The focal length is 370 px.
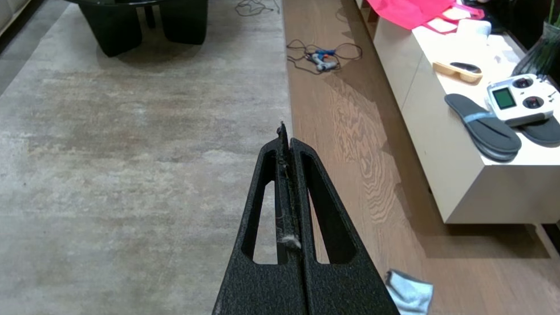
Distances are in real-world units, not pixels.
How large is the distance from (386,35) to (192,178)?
3.821 ft

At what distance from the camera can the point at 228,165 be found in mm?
1505

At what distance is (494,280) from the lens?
1237 mm

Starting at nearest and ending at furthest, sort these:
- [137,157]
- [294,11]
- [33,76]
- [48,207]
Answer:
1. [48,207]
2. [137,157]
3. [33,76]
4. [294,11]

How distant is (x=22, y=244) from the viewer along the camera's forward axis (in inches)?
47.12

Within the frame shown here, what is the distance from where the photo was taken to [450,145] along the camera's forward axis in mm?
1211

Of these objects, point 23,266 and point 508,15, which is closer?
point 23,266

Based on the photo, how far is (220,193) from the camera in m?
1.402

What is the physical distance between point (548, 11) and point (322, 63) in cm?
97.7

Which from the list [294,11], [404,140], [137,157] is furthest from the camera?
[294,11]

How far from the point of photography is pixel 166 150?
5.042ft

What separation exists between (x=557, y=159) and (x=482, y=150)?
0.216m

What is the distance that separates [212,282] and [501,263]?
0.973 meters

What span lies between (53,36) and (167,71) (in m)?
0.794

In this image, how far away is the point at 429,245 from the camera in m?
1.311

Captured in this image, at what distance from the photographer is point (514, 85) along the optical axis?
1.182 metres

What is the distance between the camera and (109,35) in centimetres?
187.7

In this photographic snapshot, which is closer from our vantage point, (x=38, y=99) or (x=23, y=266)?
(x=23, y=266)

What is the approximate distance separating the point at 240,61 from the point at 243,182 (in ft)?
2.782

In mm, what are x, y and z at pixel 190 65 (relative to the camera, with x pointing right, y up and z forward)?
(-486, 494, 1966)

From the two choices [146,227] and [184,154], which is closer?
[146,227]

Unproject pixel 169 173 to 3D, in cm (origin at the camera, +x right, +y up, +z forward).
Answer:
(-44.7, -6.5, 145.1)

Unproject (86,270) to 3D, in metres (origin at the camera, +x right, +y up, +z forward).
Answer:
(-0.637, -0.372, 1.153)
